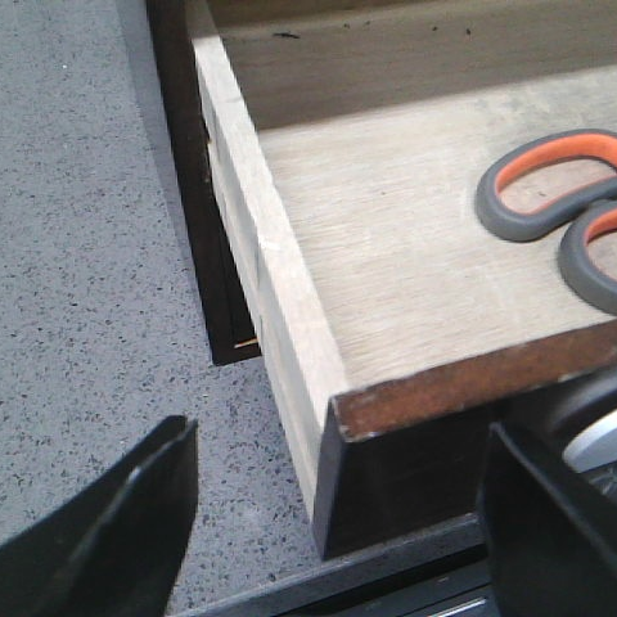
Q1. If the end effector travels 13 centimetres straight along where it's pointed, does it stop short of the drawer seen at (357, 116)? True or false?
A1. True.

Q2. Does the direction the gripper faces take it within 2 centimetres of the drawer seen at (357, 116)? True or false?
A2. False.

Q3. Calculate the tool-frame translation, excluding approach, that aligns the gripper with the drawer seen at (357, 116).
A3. Right: 1.0 centimetres and up: 4.3 centimetres.

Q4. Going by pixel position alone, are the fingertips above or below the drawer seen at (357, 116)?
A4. Below.

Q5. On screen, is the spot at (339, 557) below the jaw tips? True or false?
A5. True.

